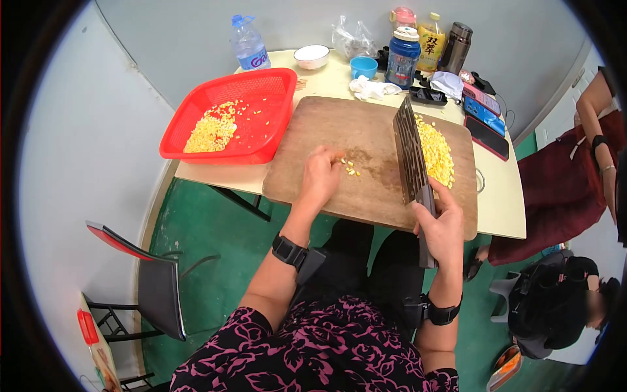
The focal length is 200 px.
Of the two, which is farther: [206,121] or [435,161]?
[206,121]

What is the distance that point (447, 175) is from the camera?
0.35 m

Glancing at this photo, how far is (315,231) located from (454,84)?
3.221 feet

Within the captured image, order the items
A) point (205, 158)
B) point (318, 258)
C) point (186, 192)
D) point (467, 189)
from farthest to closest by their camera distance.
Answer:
1. point (186, 192)
2. point (205, 158)
3. point (467, 189)
4. point (318, 258)

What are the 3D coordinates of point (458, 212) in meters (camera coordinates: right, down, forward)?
(0.175, 0.020, 0.225)

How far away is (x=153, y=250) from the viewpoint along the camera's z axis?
1125mm

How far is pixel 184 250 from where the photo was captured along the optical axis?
1134mm

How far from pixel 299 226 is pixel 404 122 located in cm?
26.8

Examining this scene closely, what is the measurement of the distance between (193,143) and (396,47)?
0.61 m

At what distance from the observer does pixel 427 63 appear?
494 millimetres

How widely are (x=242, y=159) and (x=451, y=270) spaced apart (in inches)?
16.95

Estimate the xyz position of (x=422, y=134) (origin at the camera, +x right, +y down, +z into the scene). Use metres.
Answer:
(0.213, -0.140, 0.393)

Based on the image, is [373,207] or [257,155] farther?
[257,155]

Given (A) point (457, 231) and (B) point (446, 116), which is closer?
(A) point (457, 231)

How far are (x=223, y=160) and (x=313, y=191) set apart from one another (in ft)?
0.78

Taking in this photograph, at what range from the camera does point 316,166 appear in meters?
0.31

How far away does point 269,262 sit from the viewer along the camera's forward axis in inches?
12.69

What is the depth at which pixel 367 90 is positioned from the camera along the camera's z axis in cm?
47.5

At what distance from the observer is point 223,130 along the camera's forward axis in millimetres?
483

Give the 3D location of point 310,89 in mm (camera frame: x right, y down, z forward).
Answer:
(-47, -311, 519)

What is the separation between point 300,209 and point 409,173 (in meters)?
0.20

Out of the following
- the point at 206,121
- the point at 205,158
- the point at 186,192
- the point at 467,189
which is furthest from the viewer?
the point at 186,192

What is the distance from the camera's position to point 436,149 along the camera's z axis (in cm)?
36.8
